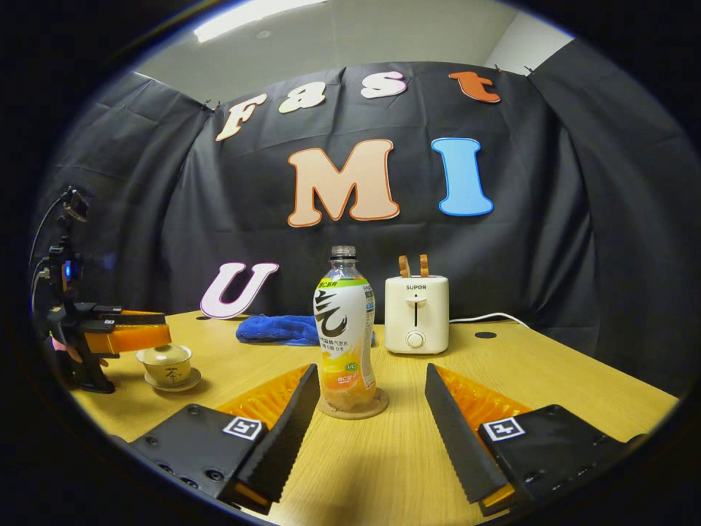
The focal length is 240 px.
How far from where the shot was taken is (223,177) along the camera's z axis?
3.214 feet

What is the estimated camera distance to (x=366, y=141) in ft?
2.460

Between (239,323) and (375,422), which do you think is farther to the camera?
(239,323)

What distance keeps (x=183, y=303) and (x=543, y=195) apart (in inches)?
64.33

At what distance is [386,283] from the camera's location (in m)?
0.457

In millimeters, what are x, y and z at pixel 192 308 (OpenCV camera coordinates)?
(-830, 255, 992)

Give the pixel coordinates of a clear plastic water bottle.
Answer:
(345, 329)

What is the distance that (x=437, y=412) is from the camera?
100mm

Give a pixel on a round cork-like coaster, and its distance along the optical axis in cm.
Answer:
(353, 408), 22.5 cm

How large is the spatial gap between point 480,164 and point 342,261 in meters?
0.652

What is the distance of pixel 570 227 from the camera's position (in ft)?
1.475

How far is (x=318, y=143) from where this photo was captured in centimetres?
80.0

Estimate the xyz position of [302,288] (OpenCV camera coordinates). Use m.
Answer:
(-0.168, 0.101, 0.798)

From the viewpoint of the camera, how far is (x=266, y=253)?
2.789ft

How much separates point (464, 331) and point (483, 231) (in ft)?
1.077

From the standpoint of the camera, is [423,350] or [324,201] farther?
[324,201]

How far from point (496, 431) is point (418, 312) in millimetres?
370

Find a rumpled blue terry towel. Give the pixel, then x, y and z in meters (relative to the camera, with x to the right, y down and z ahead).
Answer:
(275, 329), at (-0.171, 0.165, 0.489)

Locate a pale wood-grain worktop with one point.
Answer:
[568, 380]

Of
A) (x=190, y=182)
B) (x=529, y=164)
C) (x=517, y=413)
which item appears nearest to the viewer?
(x=517, y=413)

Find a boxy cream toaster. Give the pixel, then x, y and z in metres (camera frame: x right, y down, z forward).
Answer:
(415, 314), at (0.120, 0.109, 0.413)

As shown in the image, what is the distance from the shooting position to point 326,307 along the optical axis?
0.728ft
